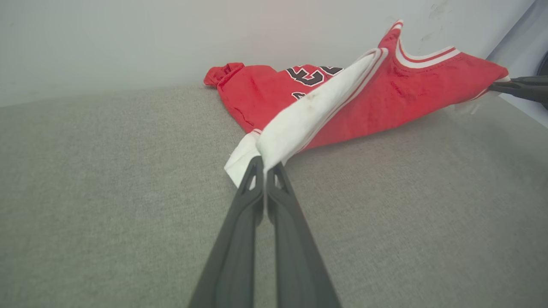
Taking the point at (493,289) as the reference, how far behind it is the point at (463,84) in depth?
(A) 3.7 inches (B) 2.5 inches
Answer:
(A) 3.7 inches
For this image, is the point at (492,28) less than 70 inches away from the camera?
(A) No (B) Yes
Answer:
(B) Yes
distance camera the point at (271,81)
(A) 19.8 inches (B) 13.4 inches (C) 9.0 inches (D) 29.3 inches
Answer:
(B) 13.4 inches
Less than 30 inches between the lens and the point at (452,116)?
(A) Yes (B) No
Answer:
(A) Yes
